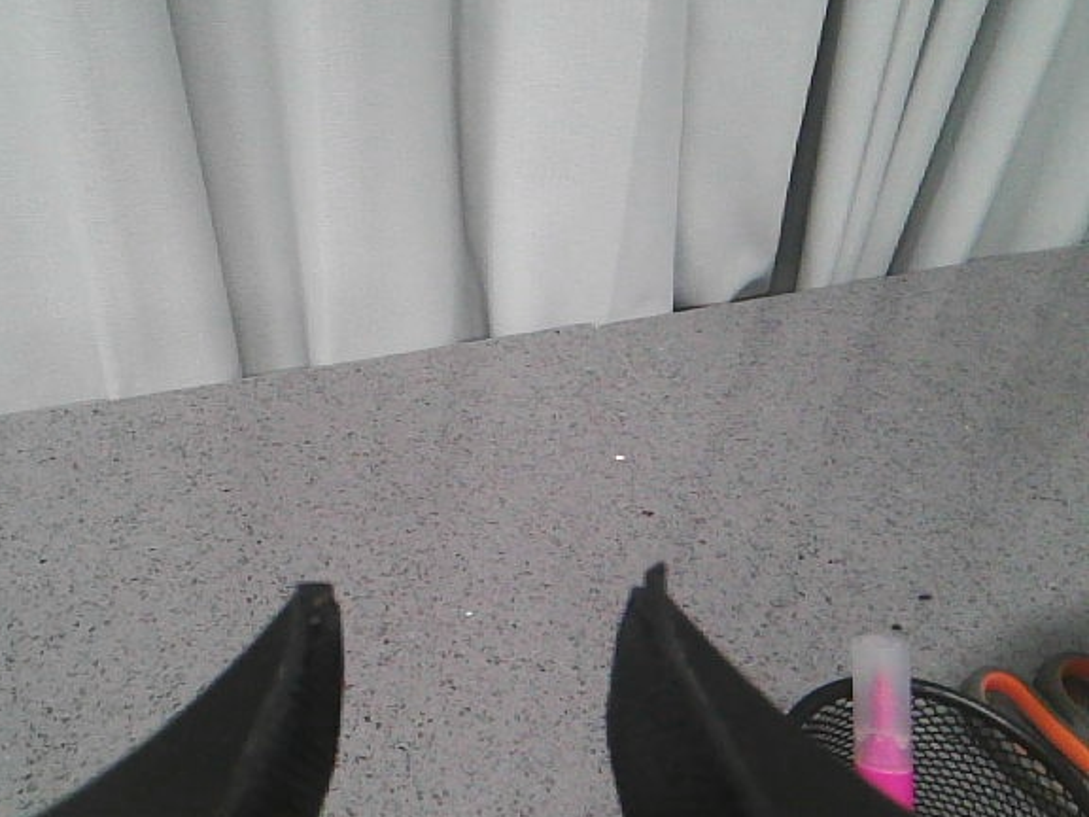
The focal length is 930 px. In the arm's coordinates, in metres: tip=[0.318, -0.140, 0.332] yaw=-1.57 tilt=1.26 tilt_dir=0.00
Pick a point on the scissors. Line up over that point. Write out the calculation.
Scissors: at (1054, 706)
Going straight down, the gripper lands: below the image
Gap right in the image ≈ 0.236 m
Gap up in the image ≈ 0.145 m
Image right, in the arm's axes = (cos(yaw), sin(yaw)) = (cos(-1.57), sin(-1.57)) = (0.001, -1.000)
Image up, in the arm's axes = (-sin(yaw), cos(yaw)) = (1.000, 0.001)
Move = gap right × image right + gap up × image up = 0.236 × (0.001, -1.000) + 0.145 × (1.000, 0.001) = (0.145, -0.236) m
New position = tip + move = (0.318, -0.140) + (0.145, -0.236) = (0.463, -0.376) m
Distance to move = √(0.145² + (-0.236)²) = 0.277 m
Already lined up (within 0.02 m)? 0.277 ≥ 0.02, so no
